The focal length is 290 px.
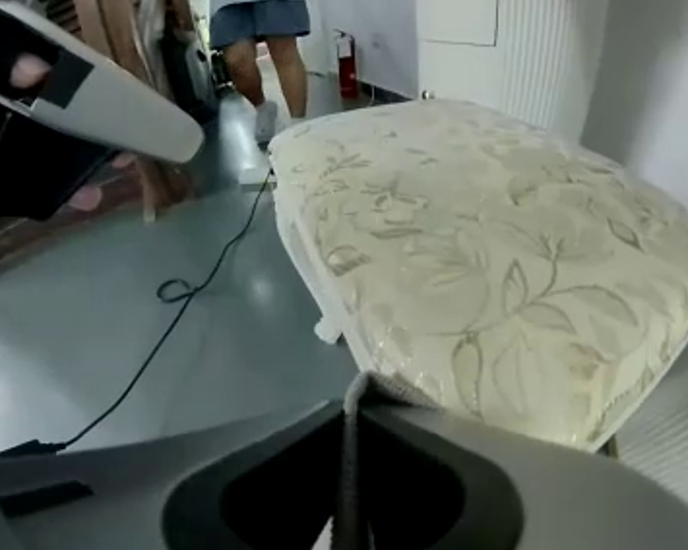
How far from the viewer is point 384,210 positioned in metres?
0.153

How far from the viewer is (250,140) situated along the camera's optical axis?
1.531 metres

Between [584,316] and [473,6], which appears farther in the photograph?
[473,6]

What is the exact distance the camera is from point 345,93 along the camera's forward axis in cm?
198.9

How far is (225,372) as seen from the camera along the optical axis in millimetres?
591

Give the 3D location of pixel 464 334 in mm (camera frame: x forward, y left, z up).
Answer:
(111, -48, -24)

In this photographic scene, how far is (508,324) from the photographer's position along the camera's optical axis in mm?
110

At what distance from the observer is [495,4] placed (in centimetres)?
32.4

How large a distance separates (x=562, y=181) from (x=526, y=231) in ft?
0.199

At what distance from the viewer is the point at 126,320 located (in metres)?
0.713

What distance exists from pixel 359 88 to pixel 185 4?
189.4cm

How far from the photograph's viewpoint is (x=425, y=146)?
200mm

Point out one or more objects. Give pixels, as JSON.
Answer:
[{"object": "cloth", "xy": [349, 496]}]

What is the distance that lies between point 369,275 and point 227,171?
4.423 feet

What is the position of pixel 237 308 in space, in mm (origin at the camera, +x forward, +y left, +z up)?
(705, 264, -86)

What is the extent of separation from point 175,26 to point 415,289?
3.222m

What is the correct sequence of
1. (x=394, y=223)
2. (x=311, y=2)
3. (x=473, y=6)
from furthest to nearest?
(x=311, y=2)
(x=473, y=6)
(x=394, y=223)

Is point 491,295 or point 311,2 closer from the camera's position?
point 491,295
